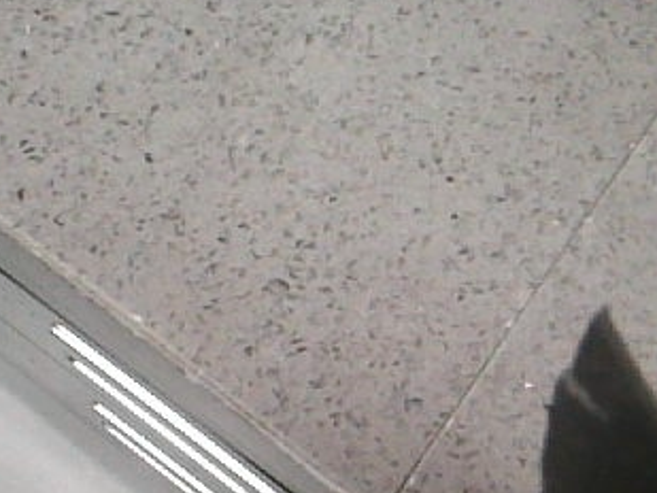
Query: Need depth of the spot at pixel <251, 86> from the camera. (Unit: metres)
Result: 0.286 meters
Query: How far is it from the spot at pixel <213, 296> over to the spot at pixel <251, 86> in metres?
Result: 0.061 meters
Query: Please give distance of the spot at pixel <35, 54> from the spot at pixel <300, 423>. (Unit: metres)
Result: 0.123 meters
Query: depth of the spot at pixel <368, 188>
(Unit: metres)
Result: 0.281 meters
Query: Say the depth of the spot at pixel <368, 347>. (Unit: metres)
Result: 0.268 meters
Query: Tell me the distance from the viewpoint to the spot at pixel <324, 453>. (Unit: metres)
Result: 0.258 meters
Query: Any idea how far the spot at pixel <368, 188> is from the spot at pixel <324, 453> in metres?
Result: 0.071 meters
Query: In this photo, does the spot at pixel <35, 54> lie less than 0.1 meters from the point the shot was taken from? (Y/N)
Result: N
